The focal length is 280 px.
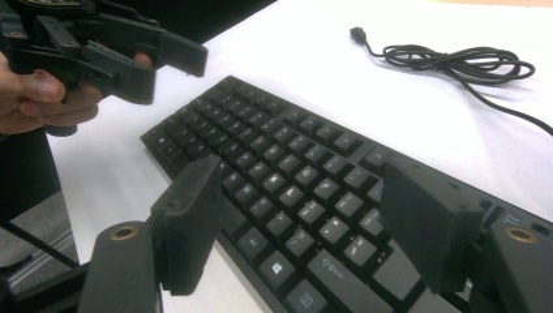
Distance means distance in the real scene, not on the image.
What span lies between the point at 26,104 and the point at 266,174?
18.4 cm

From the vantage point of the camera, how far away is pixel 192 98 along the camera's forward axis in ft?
1.210

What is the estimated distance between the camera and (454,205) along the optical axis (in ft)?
0.222

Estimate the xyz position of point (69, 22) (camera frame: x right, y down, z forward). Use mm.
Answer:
(-145, -94, 197)

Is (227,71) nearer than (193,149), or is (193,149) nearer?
(193,149)

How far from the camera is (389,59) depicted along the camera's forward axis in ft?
0.990

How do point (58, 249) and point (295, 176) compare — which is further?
point (58, 249)

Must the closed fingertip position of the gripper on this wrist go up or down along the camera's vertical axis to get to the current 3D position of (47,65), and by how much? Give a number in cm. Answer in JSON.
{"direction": "up", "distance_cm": 5.8}

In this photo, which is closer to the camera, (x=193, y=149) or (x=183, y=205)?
(x=183, y=205)

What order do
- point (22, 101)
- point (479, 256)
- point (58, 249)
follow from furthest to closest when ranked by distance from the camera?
point (58, 249) → point (22, 101) → point (479, 256)

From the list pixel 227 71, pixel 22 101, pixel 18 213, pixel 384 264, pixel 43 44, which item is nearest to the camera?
pixel 384 264

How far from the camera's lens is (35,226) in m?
1.235

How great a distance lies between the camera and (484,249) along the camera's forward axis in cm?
6.4

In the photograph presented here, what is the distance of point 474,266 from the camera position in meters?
0.066

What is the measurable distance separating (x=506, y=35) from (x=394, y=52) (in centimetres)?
10.8

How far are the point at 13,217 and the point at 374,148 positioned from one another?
60.99 inches

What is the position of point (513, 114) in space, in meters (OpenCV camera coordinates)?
(0.162, -0.029, 0.192)

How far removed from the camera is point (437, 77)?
0.270 m

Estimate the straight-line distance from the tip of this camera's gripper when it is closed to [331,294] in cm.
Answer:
7.3

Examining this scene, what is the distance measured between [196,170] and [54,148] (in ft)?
1.289

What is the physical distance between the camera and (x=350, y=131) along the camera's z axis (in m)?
0.219

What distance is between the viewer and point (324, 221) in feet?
0.570

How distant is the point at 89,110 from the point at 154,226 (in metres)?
0.227

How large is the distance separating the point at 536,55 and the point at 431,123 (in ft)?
0.414

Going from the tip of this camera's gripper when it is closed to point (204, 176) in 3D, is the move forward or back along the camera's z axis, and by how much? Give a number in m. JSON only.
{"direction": "back", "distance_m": 0.030}

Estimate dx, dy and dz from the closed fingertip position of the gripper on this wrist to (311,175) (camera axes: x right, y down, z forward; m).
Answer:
(0.015, 0.007, 0.085)

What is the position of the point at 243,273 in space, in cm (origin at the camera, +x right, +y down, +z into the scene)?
(-2.0, 7.0, 17.0)
